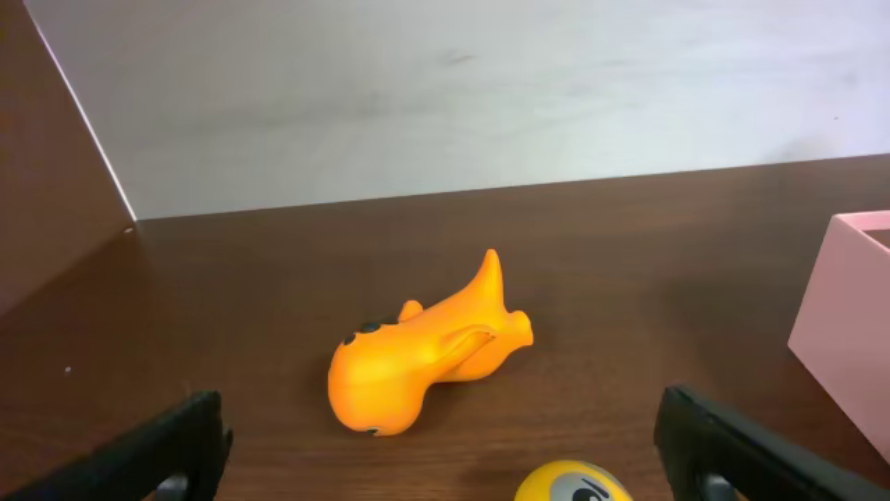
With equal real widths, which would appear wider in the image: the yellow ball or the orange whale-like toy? the yellow ball
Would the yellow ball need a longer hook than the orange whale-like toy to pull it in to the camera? no
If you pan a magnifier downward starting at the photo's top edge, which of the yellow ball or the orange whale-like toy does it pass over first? the orange whale-like toy
